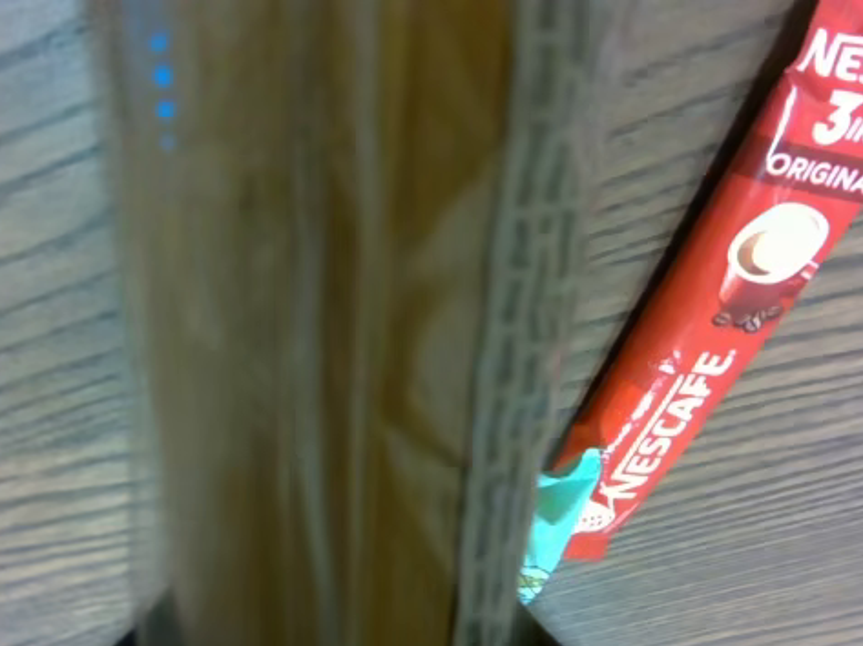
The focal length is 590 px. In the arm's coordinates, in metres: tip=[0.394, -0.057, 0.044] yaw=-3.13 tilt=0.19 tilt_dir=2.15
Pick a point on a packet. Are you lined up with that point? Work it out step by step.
Packet: at (852, 97)
Where the gripper would land: (336, 425)
Error right in the image ≈ 0.090 m
Error up in the image ≈ 0.059 m
Image right, in the arm's axes = (cos(yaw), sin(yaw)) = (cos(-3.13), sin(-3.13)) = (-1.000, -0.012)
Image up, in the arm's axes = (-sin(yaw), cos(yaw)) = (0.012, -1.000)
Move = error right × image right + error up × image up = 0.090 × (-1.000, -0.012) + 0.059 × (0.012, -1.000) = (-0.089, -0.060) m
New position = tip + move = (0.394, -0.057) + (-0.089, -0.060) = (0.305, -0.117) m
Length of the move = √((-0.089)² + (-0.060)²) = 0.107 m
Lined up (within 0.02 m)? 0.107 ≥ 0.02, so no
